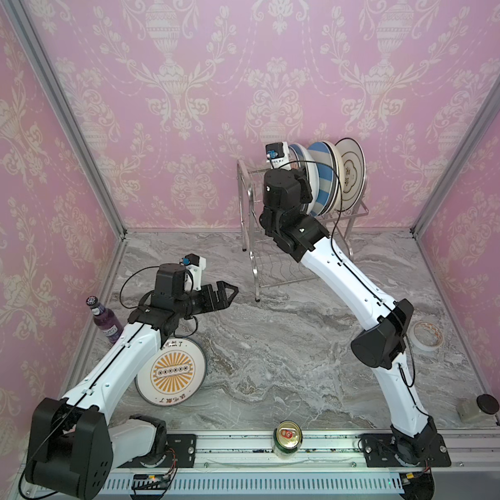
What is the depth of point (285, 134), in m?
0.960
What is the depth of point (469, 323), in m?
0.981
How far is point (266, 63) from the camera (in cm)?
81.3
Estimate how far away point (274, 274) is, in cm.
110.2
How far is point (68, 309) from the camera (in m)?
0.935
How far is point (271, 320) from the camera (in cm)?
98.7
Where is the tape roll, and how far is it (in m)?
(426, 335), 0.952 m
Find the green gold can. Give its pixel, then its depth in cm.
(288, 438), 67.7 cm
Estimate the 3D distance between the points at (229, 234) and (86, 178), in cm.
53.2
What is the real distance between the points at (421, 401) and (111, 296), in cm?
99.7
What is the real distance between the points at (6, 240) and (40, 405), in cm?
46.0
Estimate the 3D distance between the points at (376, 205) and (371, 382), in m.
0.657
